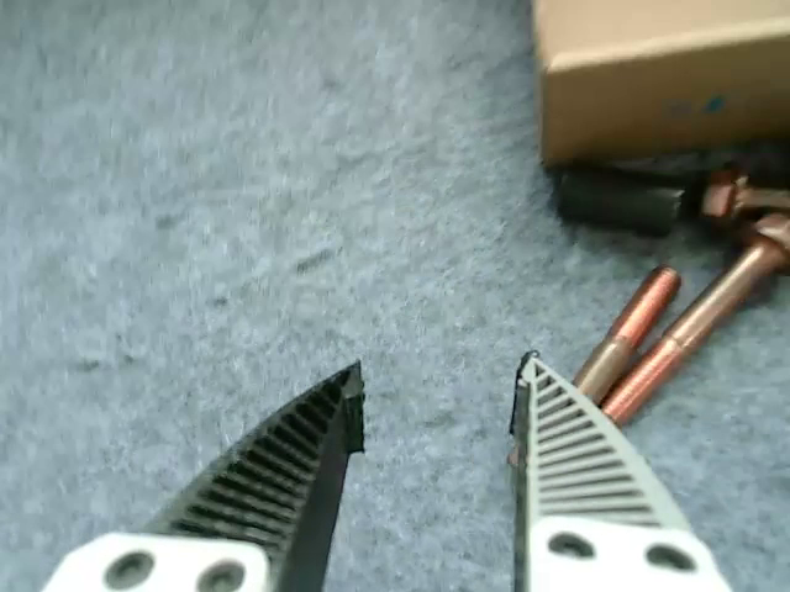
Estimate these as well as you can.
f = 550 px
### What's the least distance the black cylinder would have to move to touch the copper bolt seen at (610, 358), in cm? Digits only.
1

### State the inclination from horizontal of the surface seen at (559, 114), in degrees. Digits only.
89

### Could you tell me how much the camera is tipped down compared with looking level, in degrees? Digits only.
69

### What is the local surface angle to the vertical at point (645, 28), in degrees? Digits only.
82

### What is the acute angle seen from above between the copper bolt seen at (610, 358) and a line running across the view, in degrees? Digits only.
52

